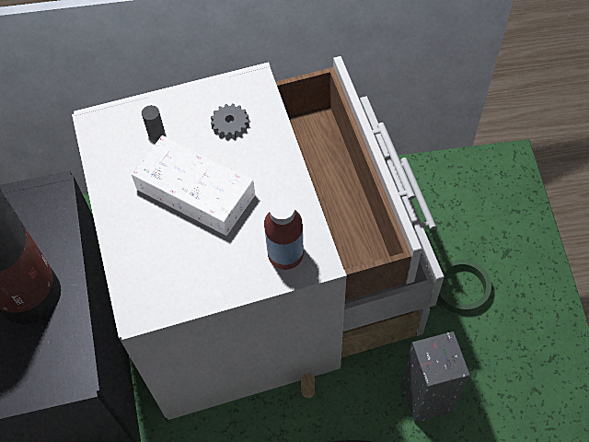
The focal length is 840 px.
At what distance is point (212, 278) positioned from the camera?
108.6 centimetres

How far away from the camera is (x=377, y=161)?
1.18 meters

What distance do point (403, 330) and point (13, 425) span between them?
61.8 cm

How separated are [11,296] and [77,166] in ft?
3.00

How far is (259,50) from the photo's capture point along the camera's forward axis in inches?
65.63

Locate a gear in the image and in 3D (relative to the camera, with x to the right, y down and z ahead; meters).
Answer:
(230,127), at (-0.090, -0.132, 1.184)

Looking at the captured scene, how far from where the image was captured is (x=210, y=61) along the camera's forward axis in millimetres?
1677

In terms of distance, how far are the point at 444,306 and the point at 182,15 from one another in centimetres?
71.2

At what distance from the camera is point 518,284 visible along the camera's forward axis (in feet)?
4.81

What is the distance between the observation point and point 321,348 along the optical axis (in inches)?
50.82

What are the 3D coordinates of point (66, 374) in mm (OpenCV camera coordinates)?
(-299, 201, 1101)

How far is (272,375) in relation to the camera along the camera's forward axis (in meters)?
1.33

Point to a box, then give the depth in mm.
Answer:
(434, 377), 1192 mm

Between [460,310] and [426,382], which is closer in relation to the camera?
[426,382]

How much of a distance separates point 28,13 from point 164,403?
29.08 inches

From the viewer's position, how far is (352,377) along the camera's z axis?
1.39 m

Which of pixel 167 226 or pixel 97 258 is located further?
pixel 97 258

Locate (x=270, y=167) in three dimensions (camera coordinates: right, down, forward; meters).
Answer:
(-0.034, -0.075, 1.166)

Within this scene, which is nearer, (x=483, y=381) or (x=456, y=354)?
(x=456, y=354)
